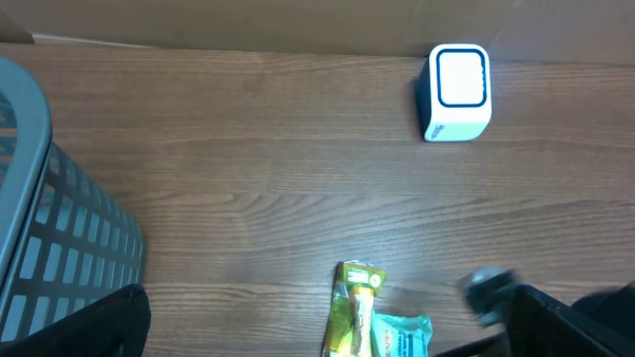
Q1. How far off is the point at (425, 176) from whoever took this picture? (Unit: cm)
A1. 51.0

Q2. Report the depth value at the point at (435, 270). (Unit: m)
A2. 0.461

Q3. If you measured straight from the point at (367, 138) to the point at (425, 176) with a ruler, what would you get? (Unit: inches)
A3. 4.1

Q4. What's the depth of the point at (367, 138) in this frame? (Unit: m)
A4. 0.530

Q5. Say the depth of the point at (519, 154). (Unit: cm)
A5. 53.0

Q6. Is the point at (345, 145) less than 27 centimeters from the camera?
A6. no

